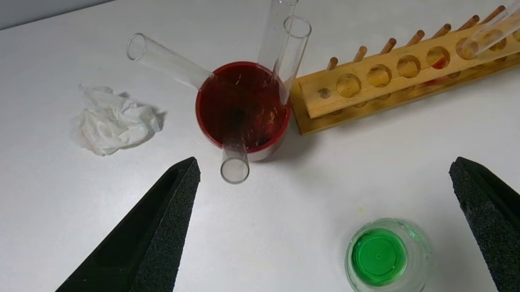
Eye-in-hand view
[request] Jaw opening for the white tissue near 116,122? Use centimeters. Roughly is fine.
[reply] Just about 9 centimeters.
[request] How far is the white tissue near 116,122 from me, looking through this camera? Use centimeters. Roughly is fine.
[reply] Around 35 centimeters.
